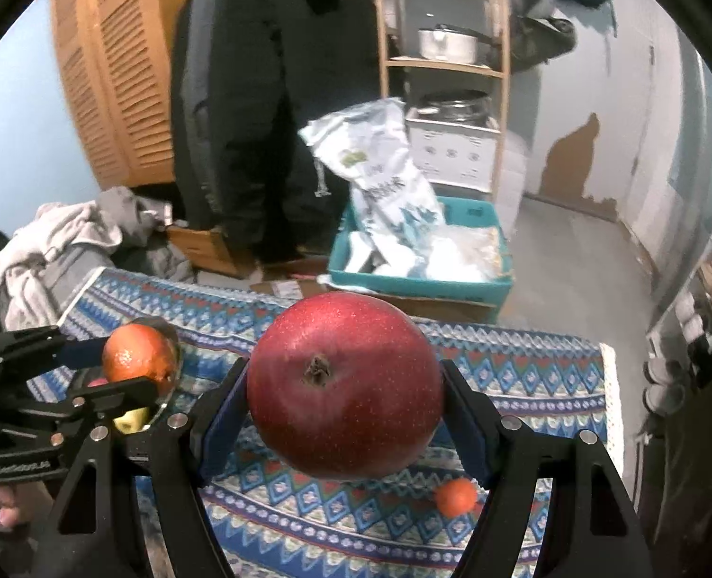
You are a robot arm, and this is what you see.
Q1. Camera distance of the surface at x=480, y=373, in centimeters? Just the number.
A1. 36.3

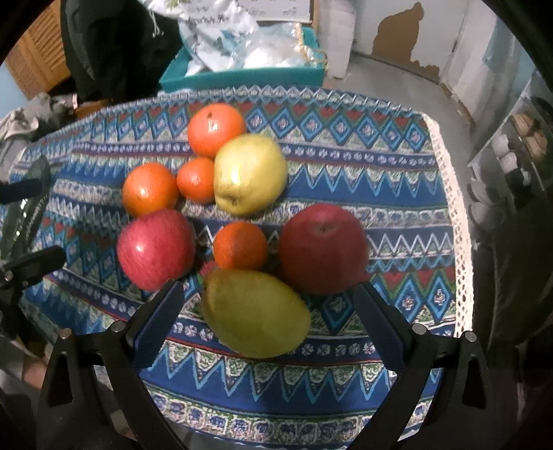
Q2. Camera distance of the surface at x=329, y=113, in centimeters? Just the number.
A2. 24.3

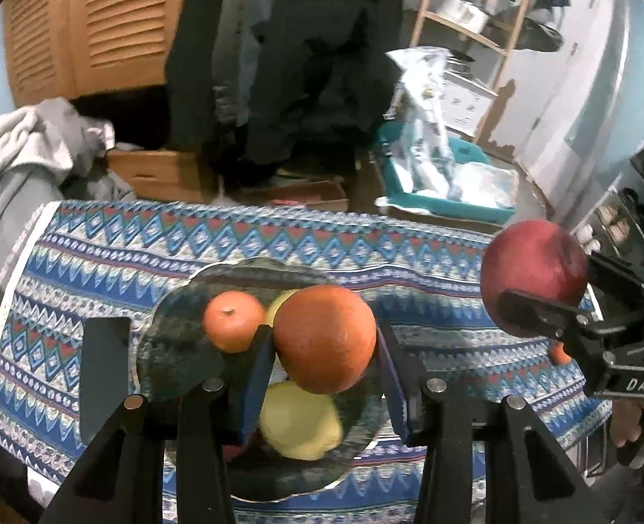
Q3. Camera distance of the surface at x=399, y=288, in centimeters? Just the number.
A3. 32.9

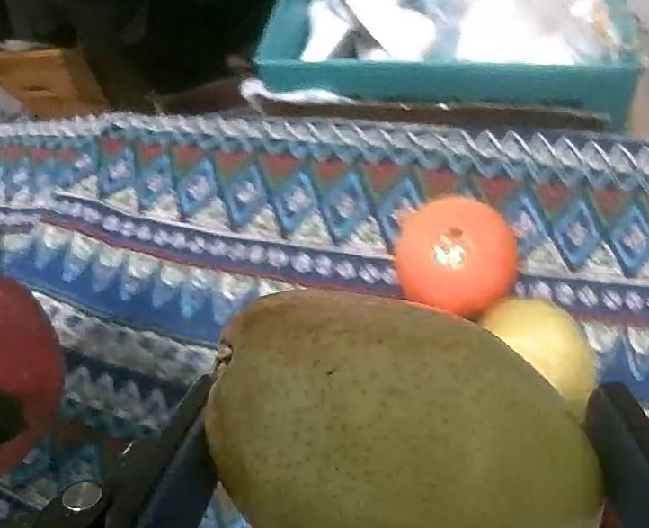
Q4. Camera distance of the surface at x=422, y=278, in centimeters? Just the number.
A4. 27.7

